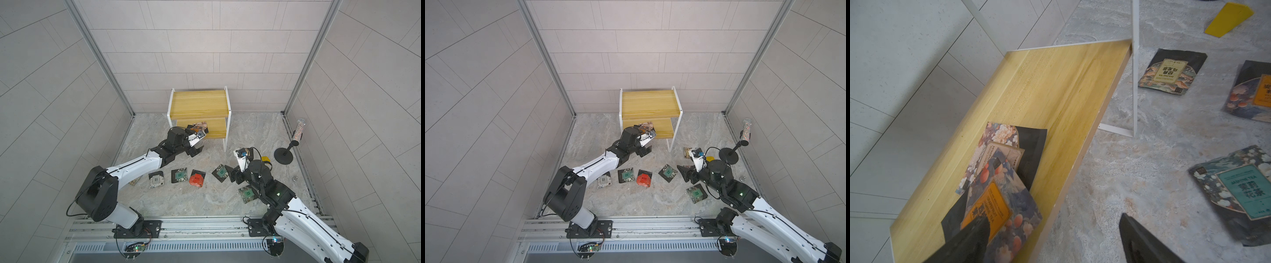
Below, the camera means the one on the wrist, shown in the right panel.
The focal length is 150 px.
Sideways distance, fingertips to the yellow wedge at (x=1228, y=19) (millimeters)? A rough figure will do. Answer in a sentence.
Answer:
For the fingers to line up with the yellow wedge at (x=1228, y=19), the hand should shift 300 millimetres to the right.
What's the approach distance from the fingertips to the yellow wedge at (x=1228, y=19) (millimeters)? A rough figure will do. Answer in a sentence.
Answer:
Projected onto the approach axis, the distance from the fingertips to the yellow wedge at (x=1228, y=19) comes to 253 millimetres.
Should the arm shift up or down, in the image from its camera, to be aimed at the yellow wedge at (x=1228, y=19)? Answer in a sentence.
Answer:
Judging by the wrist camera, the tool tip reaches alignment with the yellow wedge at (x=1228, y=19) by moving up.
